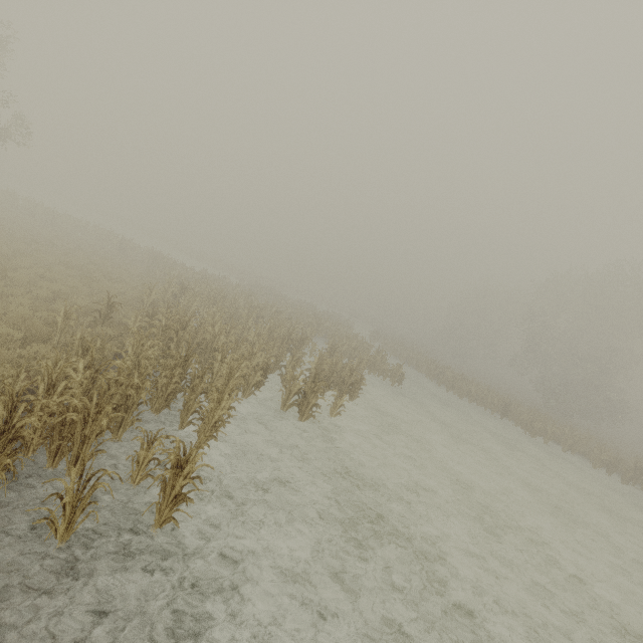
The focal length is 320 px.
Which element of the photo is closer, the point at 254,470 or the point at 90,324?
the point at 254,470

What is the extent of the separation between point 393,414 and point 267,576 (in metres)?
12.3

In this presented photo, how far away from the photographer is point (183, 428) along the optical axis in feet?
26.8

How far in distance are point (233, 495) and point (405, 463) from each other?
727 cm

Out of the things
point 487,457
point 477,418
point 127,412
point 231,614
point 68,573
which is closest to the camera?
point 68,573

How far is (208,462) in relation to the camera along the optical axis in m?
7.61

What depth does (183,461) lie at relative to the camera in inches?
205

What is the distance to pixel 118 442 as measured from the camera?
6.98 meters

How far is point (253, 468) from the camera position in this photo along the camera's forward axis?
811cm

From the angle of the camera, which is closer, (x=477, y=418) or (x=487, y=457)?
(x=487, y=457)

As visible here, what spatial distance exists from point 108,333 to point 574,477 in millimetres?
25026

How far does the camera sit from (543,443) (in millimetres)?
24125

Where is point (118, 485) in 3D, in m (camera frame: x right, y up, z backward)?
(-3.78, -3.05, -5.97)

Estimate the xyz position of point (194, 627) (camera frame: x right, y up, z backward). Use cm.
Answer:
(-173, -417, -438)

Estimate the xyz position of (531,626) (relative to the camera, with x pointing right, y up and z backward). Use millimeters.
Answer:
(4521, -6550, -6906)

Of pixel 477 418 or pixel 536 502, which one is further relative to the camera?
pixel 477 418

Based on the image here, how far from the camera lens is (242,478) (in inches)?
299

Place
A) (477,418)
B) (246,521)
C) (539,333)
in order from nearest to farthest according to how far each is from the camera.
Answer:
(246,521) < (477,418) < (539,333)

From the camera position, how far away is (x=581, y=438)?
23.9 m
